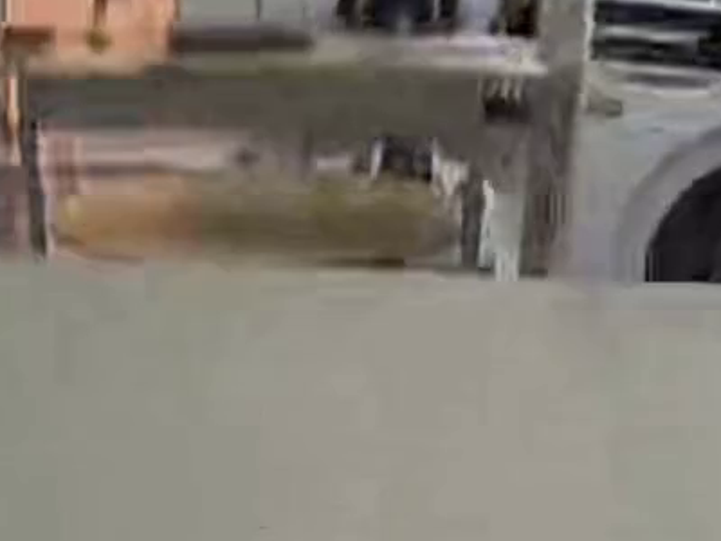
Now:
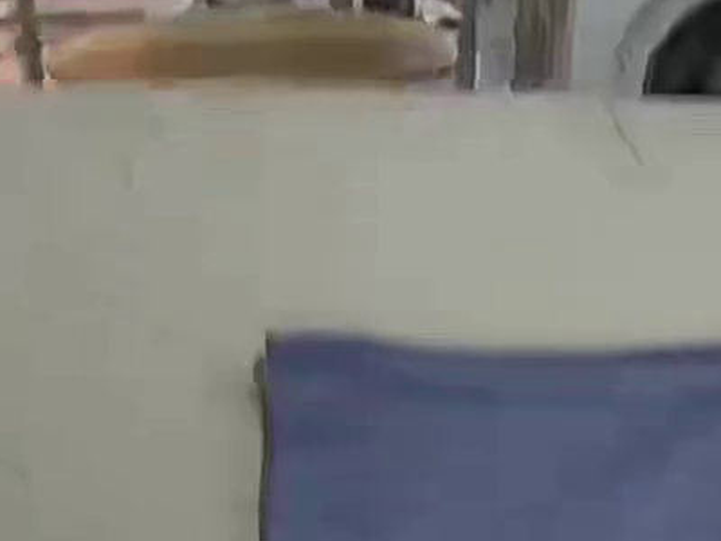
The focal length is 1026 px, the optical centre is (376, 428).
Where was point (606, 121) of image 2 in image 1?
[586, 314]
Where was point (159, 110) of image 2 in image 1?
[116, 291]
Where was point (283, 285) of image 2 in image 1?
[198, 511]
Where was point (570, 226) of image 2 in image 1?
[529, 442]
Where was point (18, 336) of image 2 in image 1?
out of view
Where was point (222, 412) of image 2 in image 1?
out of view
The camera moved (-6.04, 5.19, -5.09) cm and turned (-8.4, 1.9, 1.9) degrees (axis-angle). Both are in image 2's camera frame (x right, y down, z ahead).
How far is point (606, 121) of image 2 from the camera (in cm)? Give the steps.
Match in image 1: (586, 314)
Lens distortion: too large to triangulate
Depth ≈ 93.8 cm
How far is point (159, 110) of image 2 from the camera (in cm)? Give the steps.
Match in image 1: (116, 291)
Lens distortion: too large to triangulate
Depth ≈ 92.6 cm
